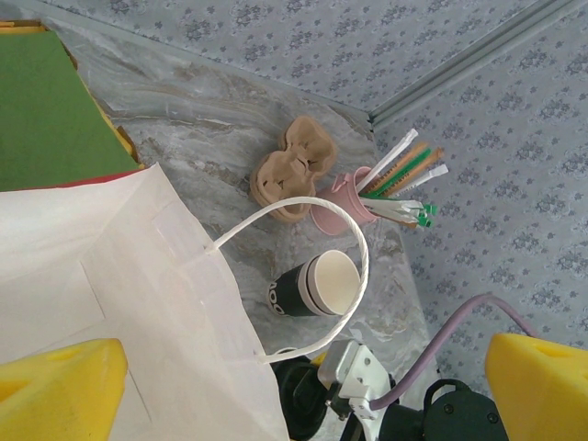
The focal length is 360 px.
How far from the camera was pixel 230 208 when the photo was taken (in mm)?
564

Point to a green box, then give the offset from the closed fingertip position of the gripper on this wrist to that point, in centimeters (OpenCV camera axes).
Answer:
(46, 110), offset (-27.1, -15.3, 28.8)

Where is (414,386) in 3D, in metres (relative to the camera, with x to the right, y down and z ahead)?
(0.233, 0.331, 0.718)

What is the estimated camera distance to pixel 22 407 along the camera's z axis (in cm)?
6.1

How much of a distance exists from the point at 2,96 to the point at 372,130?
79.3 centimetres

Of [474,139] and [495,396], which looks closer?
[495,396]

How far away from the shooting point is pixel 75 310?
38.9cm

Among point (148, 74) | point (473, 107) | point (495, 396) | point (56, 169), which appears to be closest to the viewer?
point (495, 396)

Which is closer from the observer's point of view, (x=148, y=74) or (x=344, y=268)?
(x=344, y=268)

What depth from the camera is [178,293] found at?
27.2 centimetres

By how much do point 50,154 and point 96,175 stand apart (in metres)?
0.046

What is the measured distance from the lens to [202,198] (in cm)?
53.8

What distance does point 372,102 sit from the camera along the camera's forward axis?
36.62 inches

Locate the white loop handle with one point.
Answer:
[365, 256]

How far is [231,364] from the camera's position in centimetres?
24.5

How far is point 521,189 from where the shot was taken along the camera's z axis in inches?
29.09

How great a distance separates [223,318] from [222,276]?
0.034m

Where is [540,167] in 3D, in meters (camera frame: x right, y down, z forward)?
(0.484, -0.107, 0.713)

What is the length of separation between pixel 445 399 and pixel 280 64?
653mm
